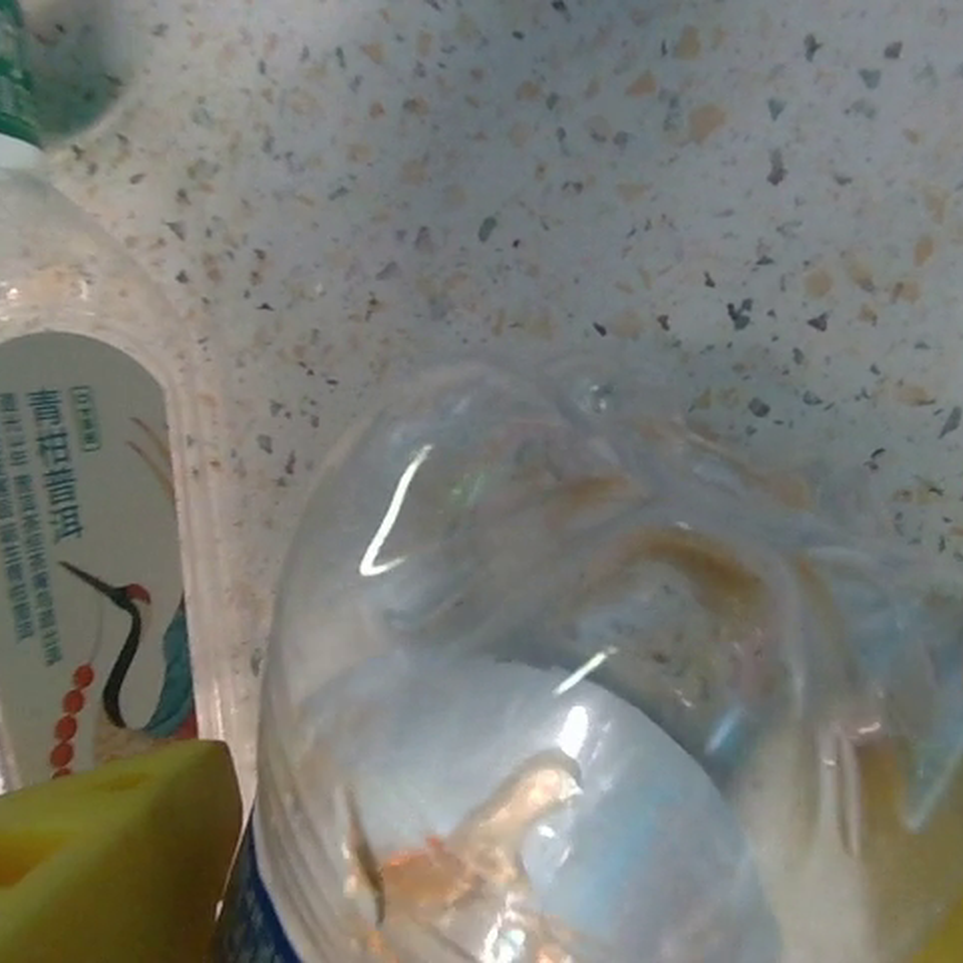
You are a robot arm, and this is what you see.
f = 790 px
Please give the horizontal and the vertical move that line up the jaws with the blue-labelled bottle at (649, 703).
Right by 1.0 cm, up by 2.2 cm

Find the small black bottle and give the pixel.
Not in view

